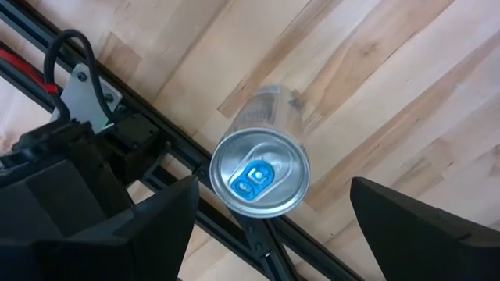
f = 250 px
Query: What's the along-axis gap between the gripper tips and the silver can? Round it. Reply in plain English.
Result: The forward distance from the fingertips along the tool axis to the silver can is 2 centimetres.
